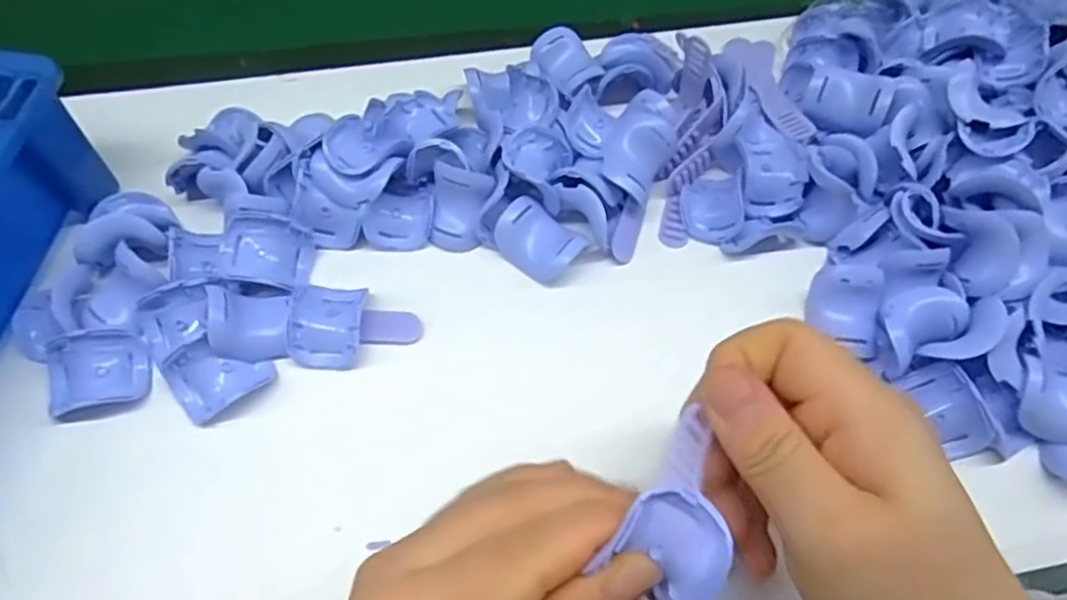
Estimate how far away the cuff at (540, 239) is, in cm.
32.2
